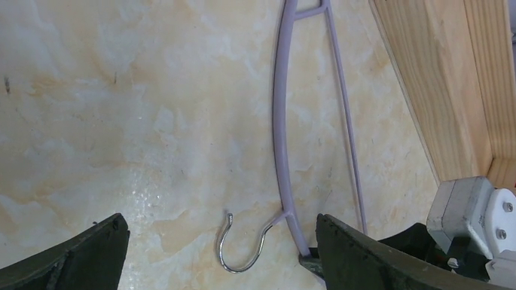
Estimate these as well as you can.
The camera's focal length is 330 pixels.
If the end effector travels 3.6cm straight along where it's pointed, does it stop short of the hook? Yes or no?
Yes

